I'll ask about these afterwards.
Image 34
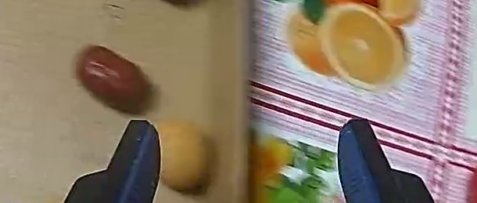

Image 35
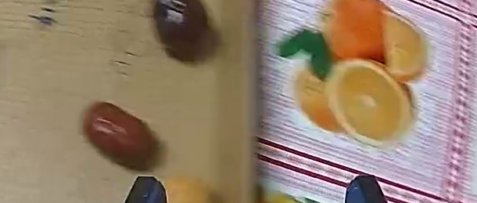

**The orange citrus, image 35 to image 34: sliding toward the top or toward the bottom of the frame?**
Toward the top.

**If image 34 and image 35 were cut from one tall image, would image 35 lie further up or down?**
Up.

